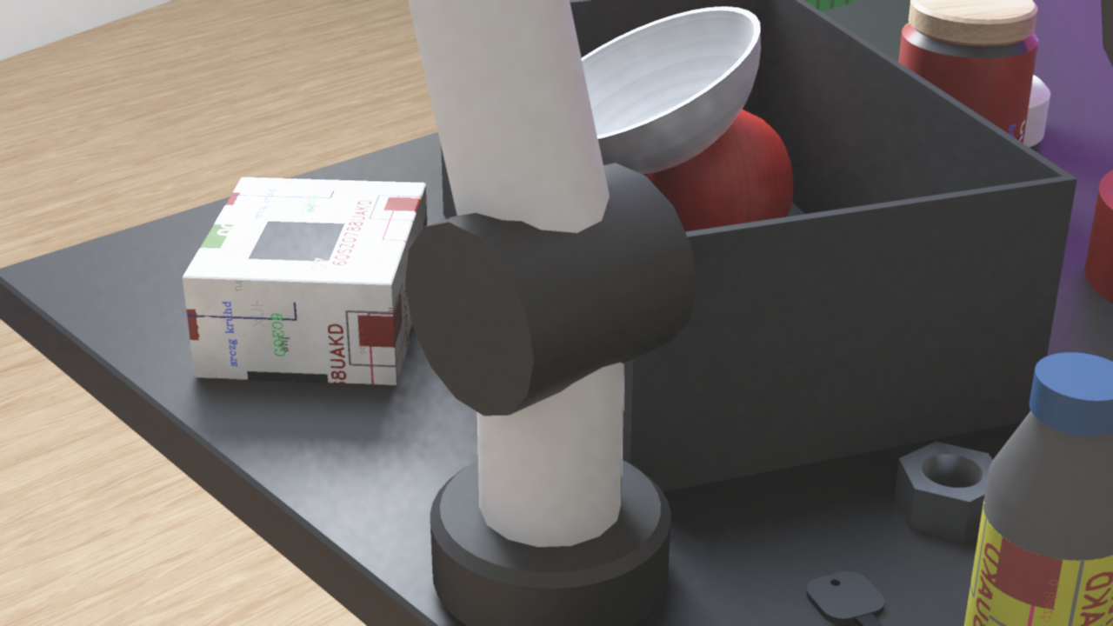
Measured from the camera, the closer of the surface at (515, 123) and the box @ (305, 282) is the surface at (515, 123).
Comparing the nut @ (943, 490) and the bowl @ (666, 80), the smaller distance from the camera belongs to the nut.
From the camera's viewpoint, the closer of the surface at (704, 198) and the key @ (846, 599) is the key @ (846, 599).
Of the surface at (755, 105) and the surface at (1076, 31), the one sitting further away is the surface at (1076, 31).
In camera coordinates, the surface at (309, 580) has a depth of 200 centimeters.
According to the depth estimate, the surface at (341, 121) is 333 centimeters from the camera.
